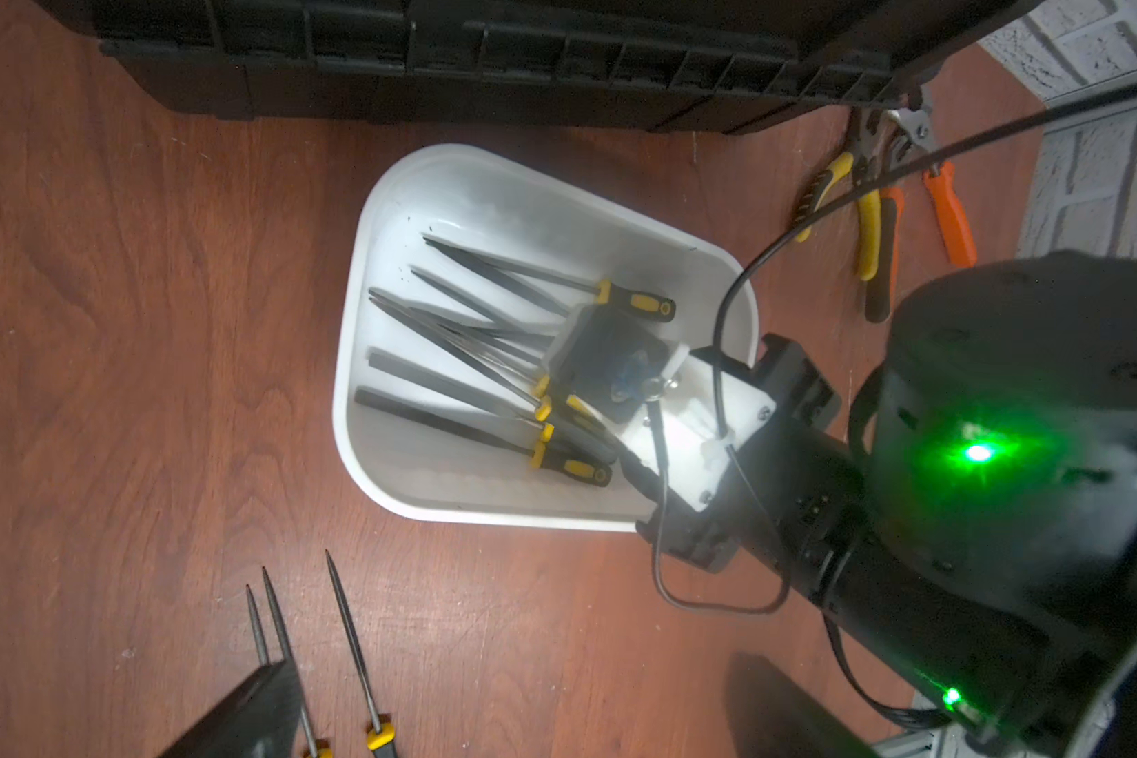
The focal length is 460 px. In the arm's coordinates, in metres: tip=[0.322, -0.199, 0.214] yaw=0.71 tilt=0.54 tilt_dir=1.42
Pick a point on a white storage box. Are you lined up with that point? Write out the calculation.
White storage box: pixel (455, 191)
Where the gripper would land: (395, 490)
Error right in the picture ~ 0.039 m
Error up in the picture ~ 0.138 m
Picture right, in the arm's axes = (cos(yaw), sin(yaw)) = (cos(0.71), sin(0.71)) = (0.758, 0.652)
Picture up, in the arm's axes = (-sin(yaw), cos(yaw)) = (-0.652, 0.758)
Move = error right * picture right + error up * picture up = 0.039 * (0.758, 0.652) + 0.138 * (-0.652, 0.758) = (-0.060, 0.130) m
Goal = tip + move = (0.322, -0.199) + (-0.060, 0.130) = (0.262, -0.069) m
Distance to move = sqrt((-0.060)**2 + 0.130**2) = 0.143 m
Lined up (within 0.02 m)? 0.143 >= 0.02, so no
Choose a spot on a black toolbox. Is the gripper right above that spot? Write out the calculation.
Black toolbox: pixel (726, 60)
Where the gripper would land: (395, 490)
Error right in the picture ~ 0.141 m
Error up in the picture ~ 0.181 m
Picture right, in the arm's axes = (cos(yaw), sin(yaw)) = (cos(0.71), sin(0.71)) = (0.758, 0.652)
Picture up, in the arm's axes = (-sin(yaw), cos(yaw)) = (-0.652, 0.758)
Move = error right * picture right + error up * picture up = 0.141 * (0.758, 0.652) + 0.181 * (-0.652, 0.758) = (-0.011, 0.229) m
Goal = tip + move = (0.322, -0.199) + (-0.011, 0.229) = (0.311, 0.030) m
Distance to move = sqrt((-0.011)**2 + 0.229**2) = 0.229 m
Lined up (within 0.02 m)? 0.229 >= 0.02, so no
